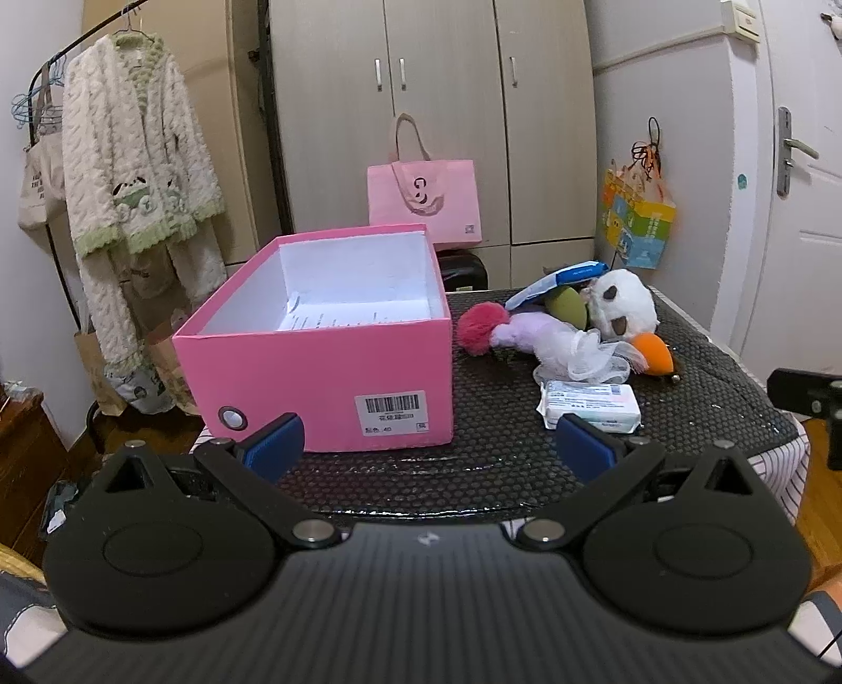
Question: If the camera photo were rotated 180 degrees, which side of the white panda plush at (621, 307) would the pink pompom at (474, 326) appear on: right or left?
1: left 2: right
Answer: 2

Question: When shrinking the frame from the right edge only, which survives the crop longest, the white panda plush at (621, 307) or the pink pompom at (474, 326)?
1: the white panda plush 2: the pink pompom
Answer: 2

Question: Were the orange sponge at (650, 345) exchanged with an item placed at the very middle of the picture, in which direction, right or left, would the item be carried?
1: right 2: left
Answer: 1

